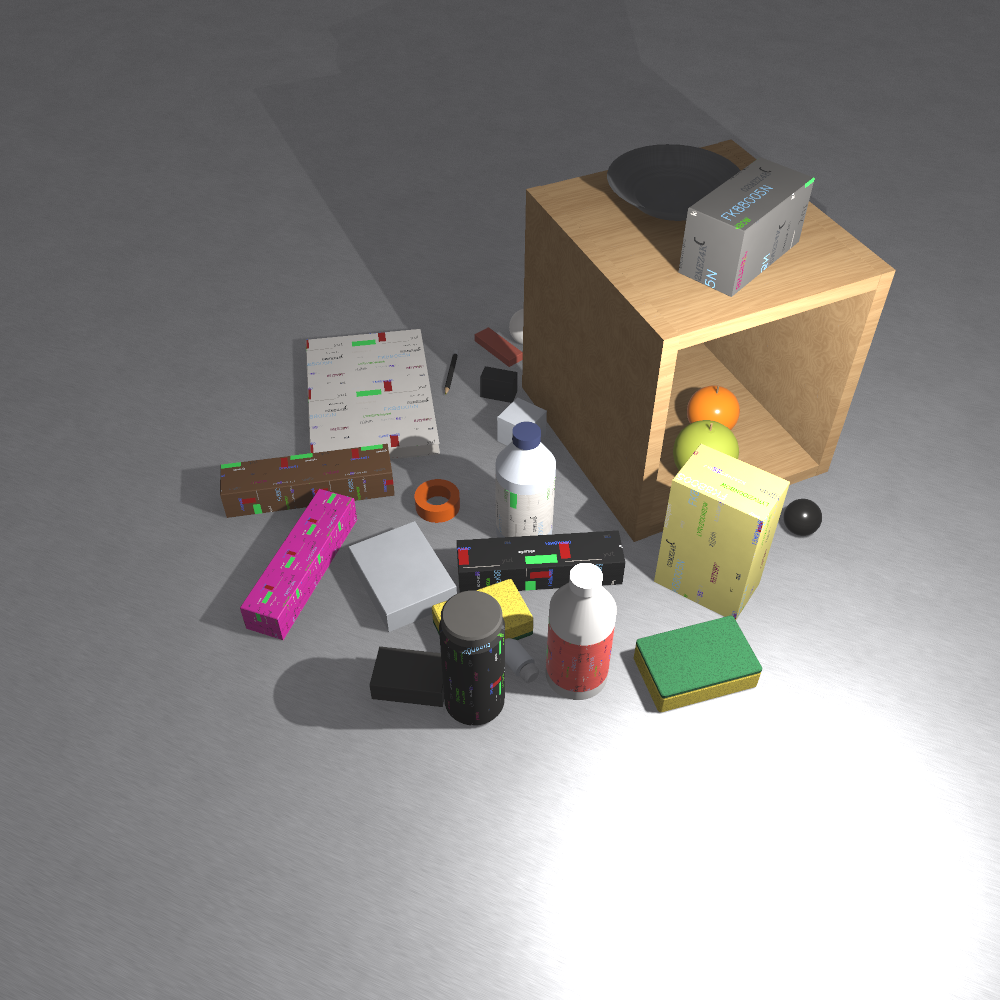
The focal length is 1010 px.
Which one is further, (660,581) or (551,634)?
(660,581)

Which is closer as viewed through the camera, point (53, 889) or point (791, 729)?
point (53, 889)

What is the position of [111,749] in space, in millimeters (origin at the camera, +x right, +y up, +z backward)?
(-377, -242, -982)

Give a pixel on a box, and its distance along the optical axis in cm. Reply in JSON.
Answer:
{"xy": [305, 479], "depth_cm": 117.4}

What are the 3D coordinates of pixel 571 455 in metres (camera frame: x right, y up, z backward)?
(0.089, 0.055, -1.257)

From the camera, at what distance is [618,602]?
1103 mm

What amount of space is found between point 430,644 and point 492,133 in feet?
3.638

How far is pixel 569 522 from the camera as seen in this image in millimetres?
1182

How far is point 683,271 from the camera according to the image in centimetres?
101.7

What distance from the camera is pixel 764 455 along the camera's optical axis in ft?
4.044

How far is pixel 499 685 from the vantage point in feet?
3.165

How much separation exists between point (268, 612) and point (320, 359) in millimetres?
434

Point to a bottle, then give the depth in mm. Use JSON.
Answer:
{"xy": [580, 634], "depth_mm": 938}

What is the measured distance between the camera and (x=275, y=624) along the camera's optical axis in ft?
3.444

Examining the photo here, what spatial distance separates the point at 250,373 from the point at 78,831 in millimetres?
648

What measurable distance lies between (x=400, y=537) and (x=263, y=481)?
7.13 inches

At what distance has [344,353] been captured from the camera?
136.4cm

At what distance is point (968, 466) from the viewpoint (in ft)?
4.084
